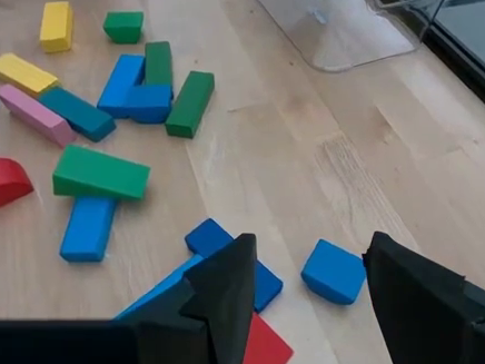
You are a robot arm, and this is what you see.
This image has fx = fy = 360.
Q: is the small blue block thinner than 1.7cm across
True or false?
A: False.
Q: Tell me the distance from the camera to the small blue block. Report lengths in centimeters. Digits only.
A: 23.5
